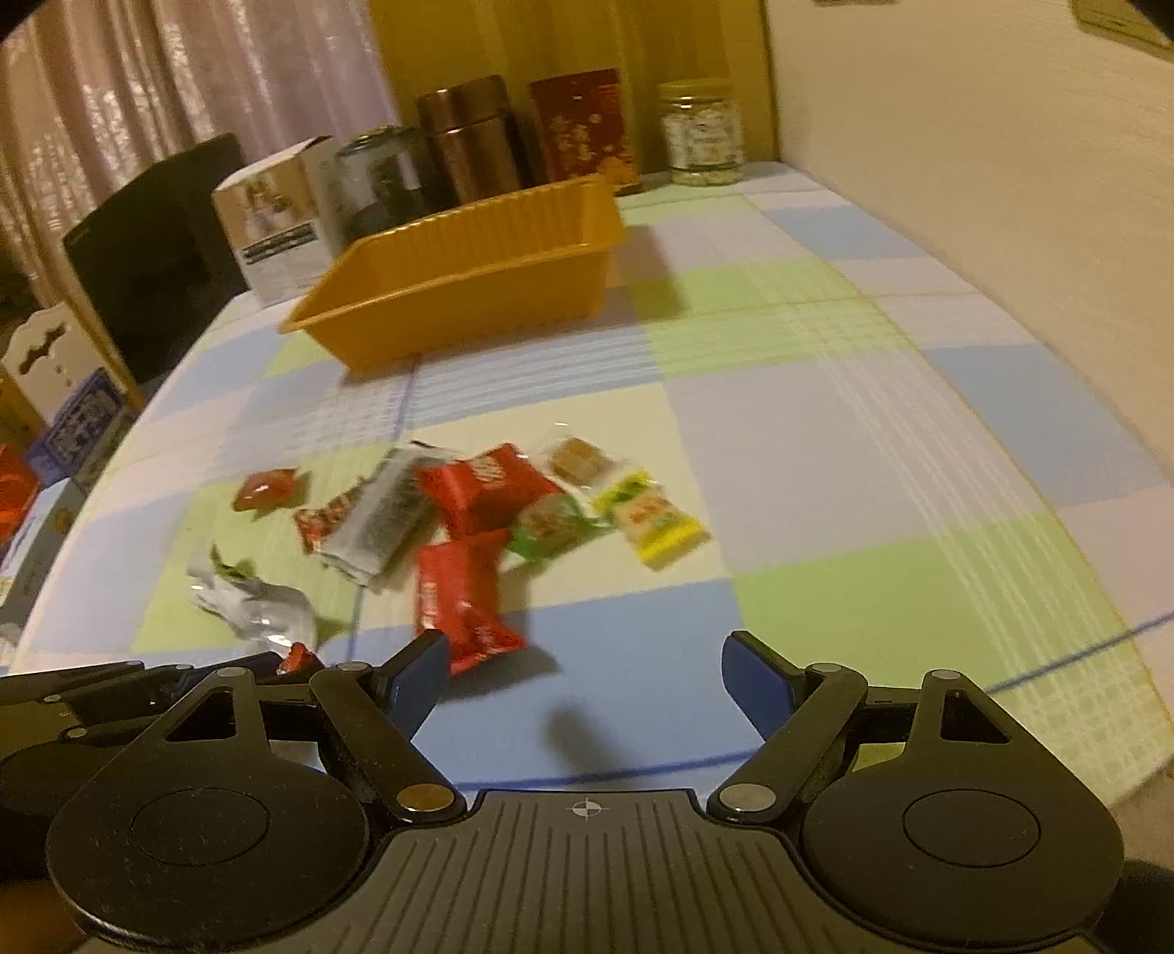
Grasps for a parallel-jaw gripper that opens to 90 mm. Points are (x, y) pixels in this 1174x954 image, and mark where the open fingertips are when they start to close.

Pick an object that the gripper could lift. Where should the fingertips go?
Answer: [[224, 516], [318, 473]]

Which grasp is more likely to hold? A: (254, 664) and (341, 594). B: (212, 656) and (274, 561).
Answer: B

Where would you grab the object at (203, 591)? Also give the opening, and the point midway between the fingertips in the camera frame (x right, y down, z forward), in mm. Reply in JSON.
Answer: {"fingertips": [[220, 644], [269, 574]], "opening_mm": 49, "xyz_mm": [-184, 54, 251]}

